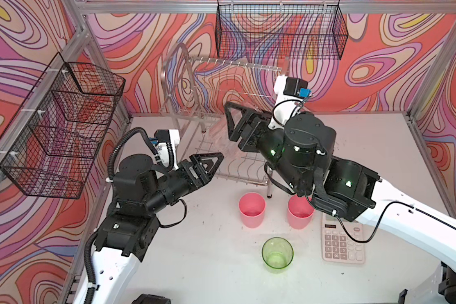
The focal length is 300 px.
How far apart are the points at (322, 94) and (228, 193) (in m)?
0.569
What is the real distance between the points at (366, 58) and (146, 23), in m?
0.773
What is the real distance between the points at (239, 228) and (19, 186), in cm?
56.2
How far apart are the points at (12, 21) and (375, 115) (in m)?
1.222
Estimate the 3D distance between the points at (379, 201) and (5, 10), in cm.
87.0
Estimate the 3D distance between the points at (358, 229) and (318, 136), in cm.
60.6
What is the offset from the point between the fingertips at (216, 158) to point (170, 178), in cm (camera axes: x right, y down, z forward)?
-8.0, 3.5, -9.2
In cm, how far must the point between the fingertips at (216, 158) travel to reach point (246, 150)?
19.4
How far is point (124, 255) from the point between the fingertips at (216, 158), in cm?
28.3
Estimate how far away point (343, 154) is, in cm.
114.1
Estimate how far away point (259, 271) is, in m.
0.840
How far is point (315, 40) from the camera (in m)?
1.051
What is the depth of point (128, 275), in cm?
48.0
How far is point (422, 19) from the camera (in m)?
0.992
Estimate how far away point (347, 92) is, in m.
1.215
